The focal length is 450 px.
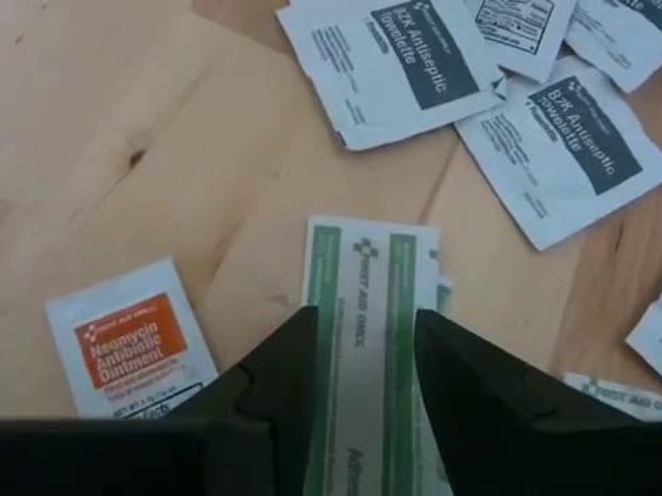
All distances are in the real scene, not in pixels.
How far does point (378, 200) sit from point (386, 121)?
2.4 centimetres

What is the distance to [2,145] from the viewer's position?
11.5cm

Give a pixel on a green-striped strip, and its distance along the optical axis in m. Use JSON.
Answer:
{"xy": [363, 331], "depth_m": 0.114}

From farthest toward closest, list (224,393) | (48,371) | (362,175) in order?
(362,175), (48,371), (224,393)

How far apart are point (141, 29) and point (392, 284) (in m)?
0.10

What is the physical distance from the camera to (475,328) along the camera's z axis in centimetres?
11.8

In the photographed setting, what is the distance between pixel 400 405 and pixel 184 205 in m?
0.07

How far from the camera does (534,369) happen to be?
7.4 centimetres

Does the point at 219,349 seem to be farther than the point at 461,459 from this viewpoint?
Yes

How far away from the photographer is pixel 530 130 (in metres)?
0.14

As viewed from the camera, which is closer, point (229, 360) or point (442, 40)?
point (229, 360)

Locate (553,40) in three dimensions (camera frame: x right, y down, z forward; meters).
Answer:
(0.072, -0.067, 0.144)

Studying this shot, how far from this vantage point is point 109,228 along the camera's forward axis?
0.11 m

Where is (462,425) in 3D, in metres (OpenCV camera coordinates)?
(0.023, 0.031, 0.078)

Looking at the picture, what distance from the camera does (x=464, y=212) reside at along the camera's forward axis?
0.13 metres

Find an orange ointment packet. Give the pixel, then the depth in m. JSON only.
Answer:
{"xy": [130, 343], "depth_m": 0.107}

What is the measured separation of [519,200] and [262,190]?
0.07 m

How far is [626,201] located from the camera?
0.438ft

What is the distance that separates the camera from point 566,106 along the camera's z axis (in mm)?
139
